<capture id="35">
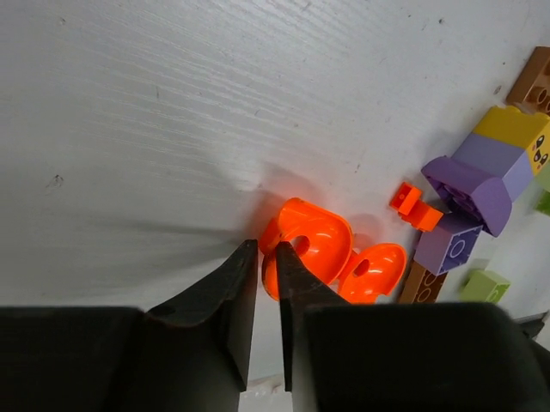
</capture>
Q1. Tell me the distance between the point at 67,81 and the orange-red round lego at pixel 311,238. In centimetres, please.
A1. 10.9 cm

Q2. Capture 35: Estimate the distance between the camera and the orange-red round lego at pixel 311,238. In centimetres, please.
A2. 15.5 cm

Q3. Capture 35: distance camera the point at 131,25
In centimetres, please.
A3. 9.3 cm

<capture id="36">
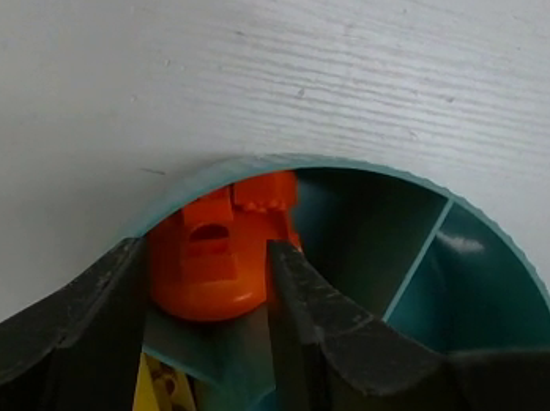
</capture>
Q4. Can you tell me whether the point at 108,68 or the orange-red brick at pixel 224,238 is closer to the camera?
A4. The orange-red brick at pixel 224,238

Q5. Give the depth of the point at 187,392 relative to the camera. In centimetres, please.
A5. 17.6 cm

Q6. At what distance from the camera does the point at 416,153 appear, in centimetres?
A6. 26.6 cm

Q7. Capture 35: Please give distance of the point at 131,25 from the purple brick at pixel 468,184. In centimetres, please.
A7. 16.4 cm

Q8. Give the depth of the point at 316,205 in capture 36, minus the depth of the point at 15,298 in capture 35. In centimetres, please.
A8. 11.9 cm

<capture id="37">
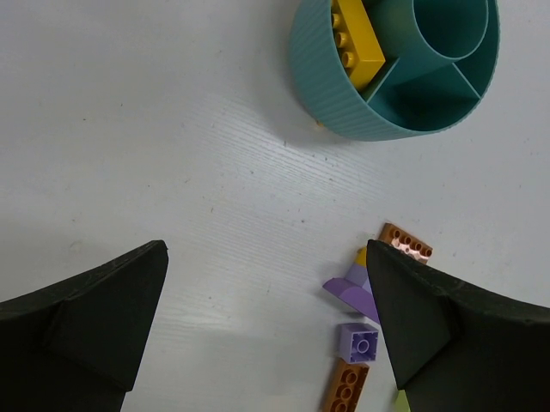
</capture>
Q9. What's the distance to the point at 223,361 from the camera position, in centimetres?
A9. 29.9 cm

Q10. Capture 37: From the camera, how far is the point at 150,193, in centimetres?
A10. 26.7 cm

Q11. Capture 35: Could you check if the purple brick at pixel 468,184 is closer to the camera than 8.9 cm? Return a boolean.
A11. False

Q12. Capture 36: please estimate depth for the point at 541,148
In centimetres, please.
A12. 27.6 cm

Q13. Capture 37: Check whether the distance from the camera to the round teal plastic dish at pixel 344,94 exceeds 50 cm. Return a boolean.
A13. False

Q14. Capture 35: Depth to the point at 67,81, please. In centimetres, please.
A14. 9.2 cm

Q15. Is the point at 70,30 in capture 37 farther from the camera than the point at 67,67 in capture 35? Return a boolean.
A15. True

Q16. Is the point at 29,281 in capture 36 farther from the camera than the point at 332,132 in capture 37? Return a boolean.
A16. False

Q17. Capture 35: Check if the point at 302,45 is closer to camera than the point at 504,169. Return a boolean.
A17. True

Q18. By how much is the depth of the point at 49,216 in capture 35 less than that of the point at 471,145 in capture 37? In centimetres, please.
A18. 27.5 cm

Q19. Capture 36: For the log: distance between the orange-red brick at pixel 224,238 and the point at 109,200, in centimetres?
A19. 7.7 cm

